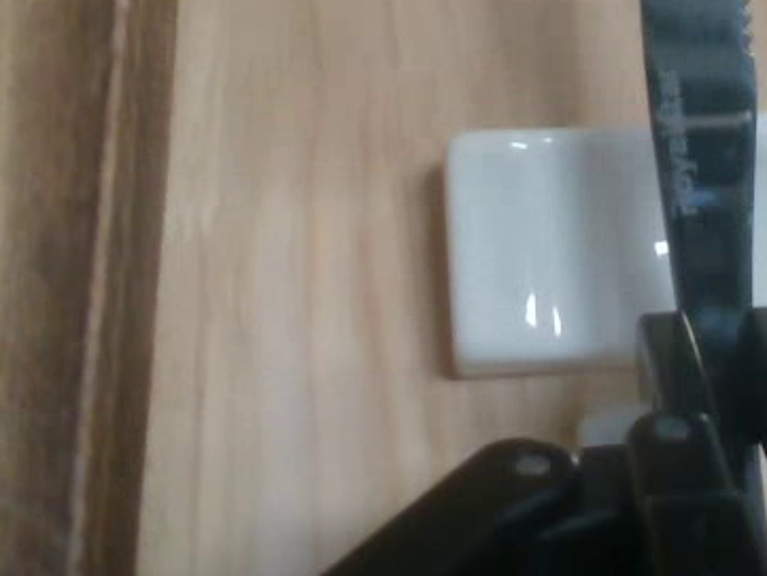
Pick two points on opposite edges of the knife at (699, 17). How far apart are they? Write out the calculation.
Real span ≈ 1.4 cm
Opposite edges: (642, 23), (748, 12)
Apparent span = √((748 - 642)² + (23 - 12)²) = 107 px
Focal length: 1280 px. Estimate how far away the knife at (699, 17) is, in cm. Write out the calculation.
Distance from the camera = focal length · real span / apparent span = 1280 · 1.4 / 107 = 16.7 cm
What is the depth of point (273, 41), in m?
0.265
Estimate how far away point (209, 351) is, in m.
0.247
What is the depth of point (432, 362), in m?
0.243
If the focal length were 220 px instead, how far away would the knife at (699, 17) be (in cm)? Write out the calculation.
Distance from the camera = focal length · real span / apparent span = 220 · 1.4 / 107 = 2.9 cm
